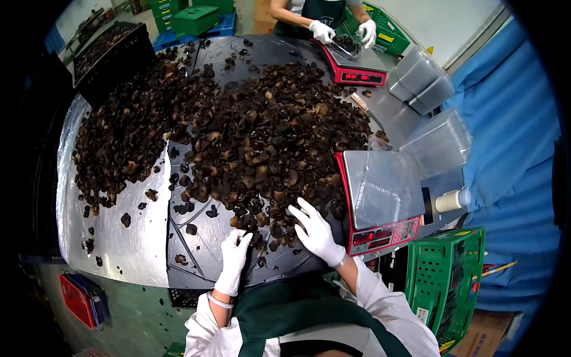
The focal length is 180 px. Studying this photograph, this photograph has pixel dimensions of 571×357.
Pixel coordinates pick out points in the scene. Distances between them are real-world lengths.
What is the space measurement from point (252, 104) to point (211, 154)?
19.6 centimetres

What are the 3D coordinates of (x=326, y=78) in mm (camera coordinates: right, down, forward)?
(179, -459, 700)

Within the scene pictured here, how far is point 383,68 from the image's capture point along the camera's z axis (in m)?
0.67

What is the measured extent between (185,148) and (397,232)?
75.0 cm

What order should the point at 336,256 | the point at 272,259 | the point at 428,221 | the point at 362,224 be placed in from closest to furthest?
1. the point at 336,256
2. the point at 362,224
3. the point at 272,259
4. the point at 428,221

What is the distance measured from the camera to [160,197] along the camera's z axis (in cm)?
48.5

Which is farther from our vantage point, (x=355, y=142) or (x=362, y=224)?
(x=355, y=142)

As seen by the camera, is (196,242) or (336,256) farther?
(196,242)

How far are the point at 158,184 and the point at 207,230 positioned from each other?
234 millimetres

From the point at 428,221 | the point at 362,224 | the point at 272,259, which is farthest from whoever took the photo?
the point at 428,221

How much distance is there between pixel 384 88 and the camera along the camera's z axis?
77.3cm

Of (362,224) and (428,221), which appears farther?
(428,221)

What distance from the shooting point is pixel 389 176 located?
1.603ft

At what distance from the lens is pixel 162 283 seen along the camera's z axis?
16.32 inches

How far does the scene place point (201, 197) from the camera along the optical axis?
500 millimetres

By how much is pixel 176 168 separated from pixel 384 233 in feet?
2.28

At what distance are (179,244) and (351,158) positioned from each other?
1.847 ft

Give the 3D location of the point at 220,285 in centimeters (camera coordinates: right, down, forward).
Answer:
(-15.7, 24.4, 36.5)

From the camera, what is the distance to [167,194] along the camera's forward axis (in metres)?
0.49

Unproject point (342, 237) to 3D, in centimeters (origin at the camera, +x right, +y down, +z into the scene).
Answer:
(17.9, 17.2, 54.3)

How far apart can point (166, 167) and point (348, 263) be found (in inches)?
23.90

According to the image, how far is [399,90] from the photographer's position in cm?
71.7

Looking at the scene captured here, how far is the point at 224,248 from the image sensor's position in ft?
1.35
